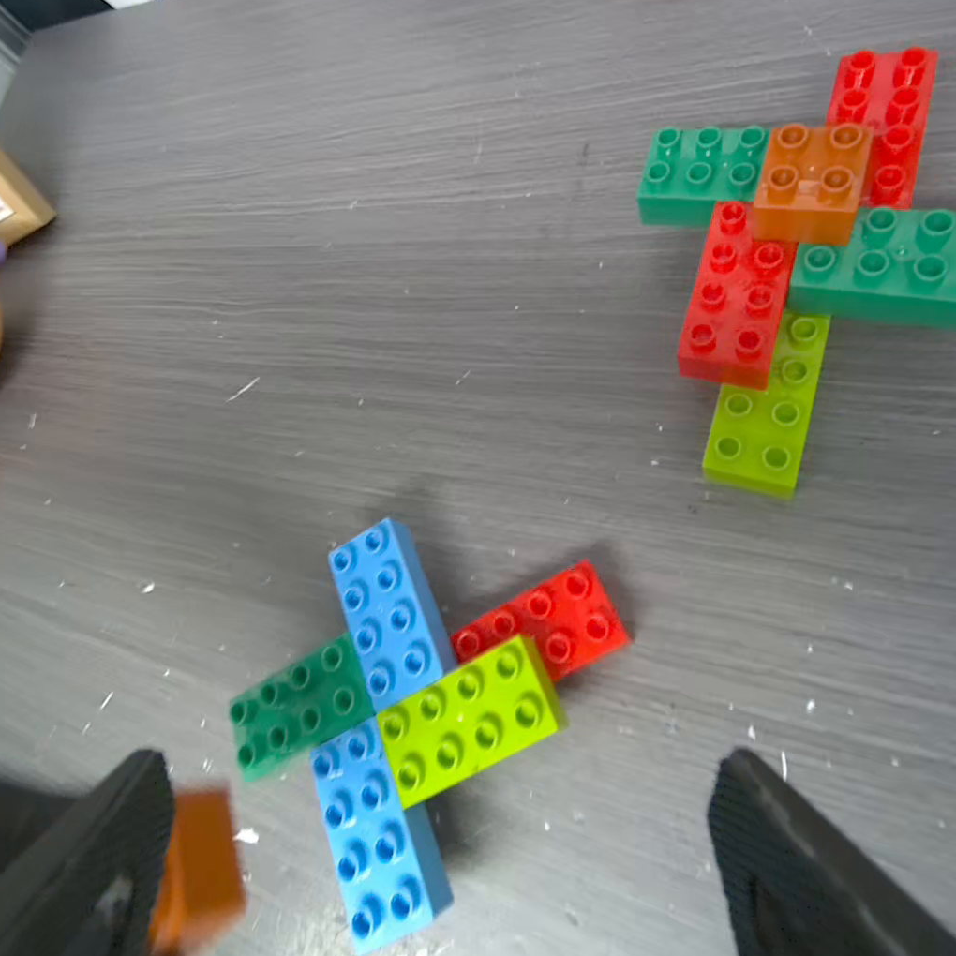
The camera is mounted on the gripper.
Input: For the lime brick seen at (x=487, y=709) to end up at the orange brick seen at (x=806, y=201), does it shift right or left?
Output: right
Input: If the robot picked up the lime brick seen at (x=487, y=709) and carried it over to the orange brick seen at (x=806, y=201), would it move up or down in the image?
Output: up
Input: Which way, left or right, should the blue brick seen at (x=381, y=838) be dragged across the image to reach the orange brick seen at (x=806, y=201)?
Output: right
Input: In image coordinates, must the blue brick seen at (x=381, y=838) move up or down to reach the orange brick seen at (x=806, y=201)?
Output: up
